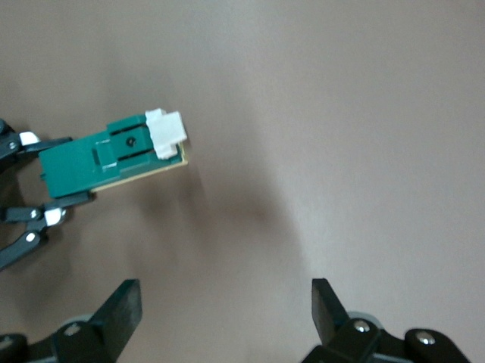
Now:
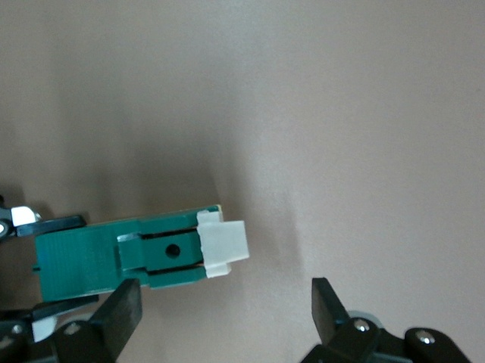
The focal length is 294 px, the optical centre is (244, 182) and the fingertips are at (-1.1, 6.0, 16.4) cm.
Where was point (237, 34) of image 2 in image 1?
out of view
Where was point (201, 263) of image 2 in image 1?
[152, 148]
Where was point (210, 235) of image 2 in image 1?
[156, 126]
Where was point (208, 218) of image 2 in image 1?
[153, 115]
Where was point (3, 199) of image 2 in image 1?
[13, 130]
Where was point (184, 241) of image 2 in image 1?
[138, 133]
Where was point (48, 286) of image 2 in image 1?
[52, 186]
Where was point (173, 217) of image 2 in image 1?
[128, 117]
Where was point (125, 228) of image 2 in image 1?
[100, 137]
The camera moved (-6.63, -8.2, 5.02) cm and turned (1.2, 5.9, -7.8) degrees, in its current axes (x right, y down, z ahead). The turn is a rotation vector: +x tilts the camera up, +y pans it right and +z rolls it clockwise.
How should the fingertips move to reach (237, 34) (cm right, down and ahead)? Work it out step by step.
In image 1: out of view, so can't triangulate
Depth: about 22.7 cm
Right of the camera: about -0.5 cm
Down from the camera: about -11.6 cm
Offset = (right, down, depth) - fingertips = (-0.5, -11.6, 22.7) - (-1.1, 6.0, 16.4) = (0.6, -17.6, 6.3) cm
Is that point where the fingertips would close? no
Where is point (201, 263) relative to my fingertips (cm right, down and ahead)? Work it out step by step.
In image 1: (152, 148)
Lens distortion: small
Corrected for the turn = (152, 148) rotated by (-1.2, -5.9, 7.8) degrees = (123, 138)
Disparity in y = 138 - 263 = -125 px
Pixels from centre = 138 - 182 = -44 px
Depth = (focal length * move down - pixels from centre * move ahead) / disparity = (294 * (-8.2) - (-44) * 5.02) / (-125) = (-2410.8 - (-220.88)) / (-125) = -2189.92 / (-125) = 17.5 cm
Right of the camera = (x - centre x) * depth / focal length = (201 - 244) * 17.5 / 294 = -2.6 cm
Down from the camera = (y - centre y) * depth / focal length = (263 - 182) * 17.5 / 294 = 4.8 cm
Offset = (right, down, depth) - fingertips = (-2.6, 4.8, 17.5) - (-1.1, 6.0, 16.4) = (-1.5, -1.2, 1.1) cm
Is that point where the fingertips would close? maybe
